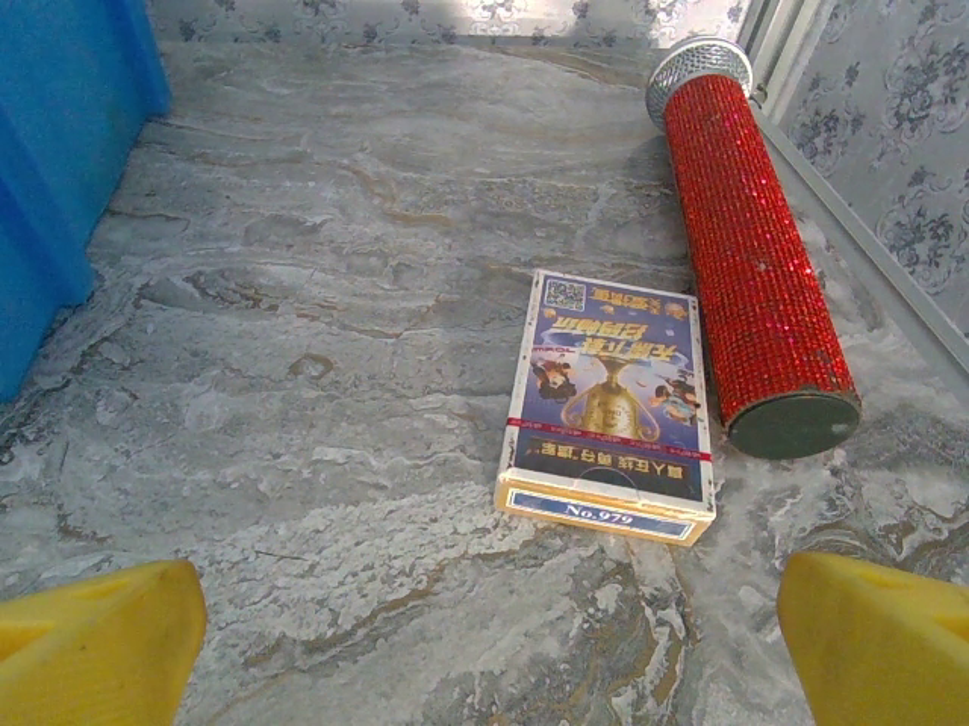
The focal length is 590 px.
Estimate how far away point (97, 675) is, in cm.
7.0
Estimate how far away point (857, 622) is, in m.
0.076
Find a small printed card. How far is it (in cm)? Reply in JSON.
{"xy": [607, 437], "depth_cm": 17.1}
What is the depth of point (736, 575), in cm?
16.7
